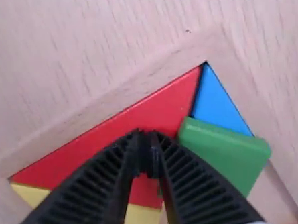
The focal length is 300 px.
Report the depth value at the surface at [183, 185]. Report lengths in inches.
3.9 in
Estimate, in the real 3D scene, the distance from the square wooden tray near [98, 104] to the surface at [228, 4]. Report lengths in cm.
6.6 cm
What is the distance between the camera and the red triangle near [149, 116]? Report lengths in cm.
12.9 cm
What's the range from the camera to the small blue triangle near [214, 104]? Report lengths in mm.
124 mm
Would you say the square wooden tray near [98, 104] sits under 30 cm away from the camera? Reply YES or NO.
YES
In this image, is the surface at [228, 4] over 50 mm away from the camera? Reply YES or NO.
YES
